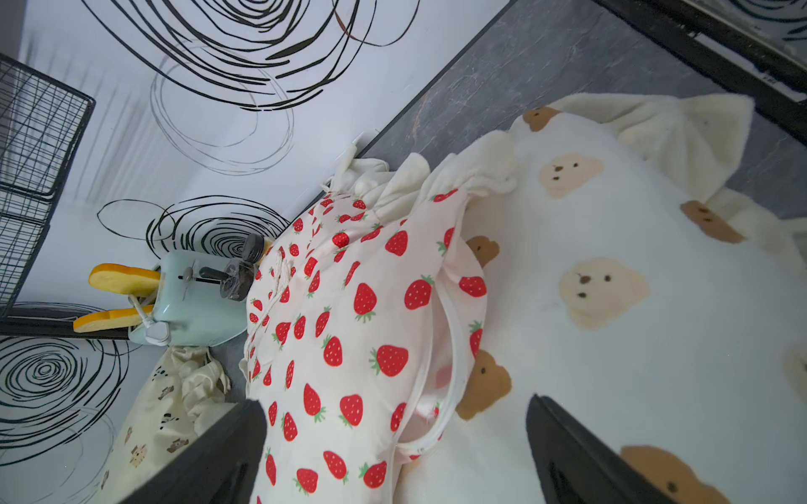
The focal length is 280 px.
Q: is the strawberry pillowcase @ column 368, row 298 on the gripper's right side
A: no
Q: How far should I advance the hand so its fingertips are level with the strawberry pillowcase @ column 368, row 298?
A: ~74mm
